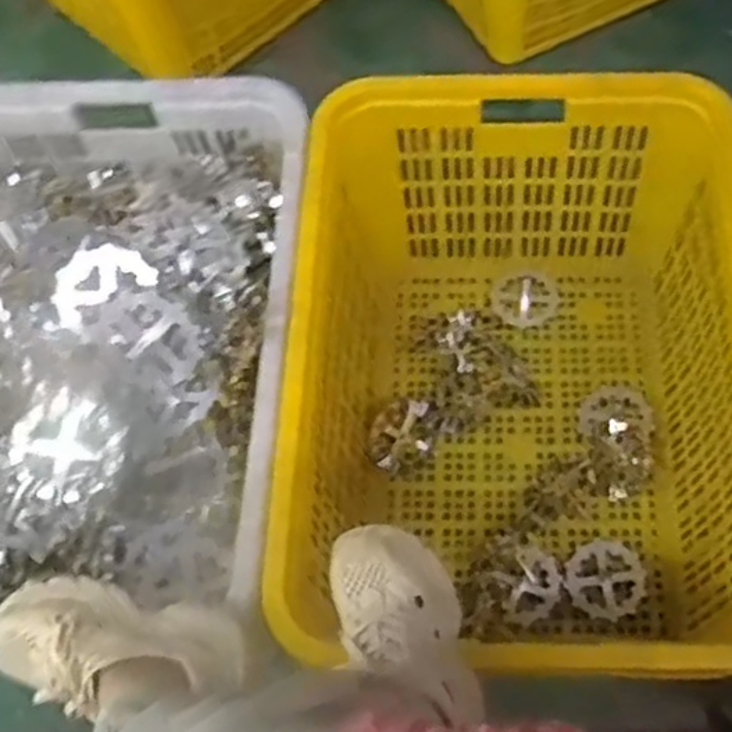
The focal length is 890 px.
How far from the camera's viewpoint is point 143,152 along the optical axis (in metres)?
1.357

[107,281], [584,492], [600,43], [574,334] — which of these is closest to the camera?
[107,281]

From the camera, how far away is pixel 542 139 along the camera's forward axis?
130.2 centimetres

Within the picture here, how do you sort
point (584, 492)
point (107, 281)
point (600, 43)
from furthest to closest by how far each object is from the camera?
point (600, 43) > point (584, 492) > point (107, 281)

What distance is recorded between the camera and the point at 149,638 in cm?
87.9

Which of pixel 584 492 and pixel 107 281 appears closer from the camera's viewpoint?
pixel 107 281

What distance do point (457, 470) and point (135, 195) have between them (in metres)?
0.632

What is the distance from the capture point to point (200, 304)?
43.77 inches

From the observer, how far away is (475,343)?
1.401 meters

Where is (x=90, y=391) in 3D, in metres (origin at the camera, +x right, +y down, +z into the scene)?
(-0.308, 0.030, 1.044)

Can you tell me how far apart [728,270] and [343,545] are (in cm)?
61.3

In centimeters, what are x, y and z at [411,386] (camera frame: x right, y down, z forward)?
(7.7, 3.5, 143.3)

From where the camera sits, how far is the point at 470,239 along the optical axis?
147.8 centimetres

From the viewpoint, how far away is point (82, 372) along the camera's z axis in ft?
3.422

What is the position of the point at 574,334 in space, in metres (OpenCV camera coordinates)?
(0.348, -0.053, 1.449)

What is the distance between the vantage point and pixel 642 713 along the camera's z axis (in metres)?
1.189

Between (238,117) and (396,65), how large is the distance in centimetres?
54.7

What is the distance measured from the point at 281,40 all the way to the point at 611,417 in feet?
3.365

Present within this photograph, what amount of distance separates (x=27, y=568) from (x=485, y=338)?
73.3 cm

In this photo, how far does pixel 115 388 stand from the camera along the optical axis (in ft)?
3.417

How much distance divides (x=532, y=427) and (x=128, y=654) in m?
0.741

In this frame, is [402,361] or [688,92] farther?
[402,361]
